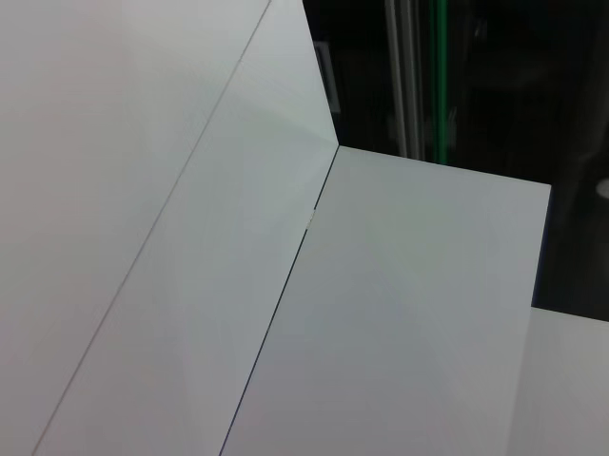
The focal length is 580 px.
**Question:** Find the distance between the green strip at [440, 77] and the camera.
[A] 2714 mm
[B] 1352 mm
**Answer:** A

**Question:** Find the distance between the surface at [579, 176] and the camera.
[A] 1729 mm
[B] 3464 mm
[C] 864 mm
[D] 431 mm
**Answer:** B

**Question:** Find the distance between the surface at [64, 425] and the camera.
[A] 525 mm
[B] 188 mm
[C] 315 mm
[D] 113 mm
**Answer:** A

**Question:** Find the distance between the surface at [537, 202] and the camera.
[A] 480 mm
[B] 1021 mm
[C] 226 mm
**Answer:** B

